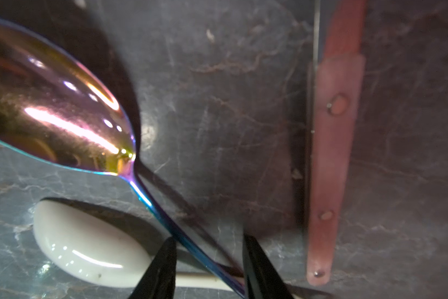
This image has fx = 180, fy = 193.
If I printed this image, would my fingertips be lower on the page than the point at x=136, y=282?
No
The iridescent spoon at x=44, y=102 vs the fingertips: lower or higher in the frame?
Higher
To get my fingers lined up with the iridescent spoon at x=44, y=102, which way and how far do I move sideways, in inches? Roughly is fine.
Left by 2 inches
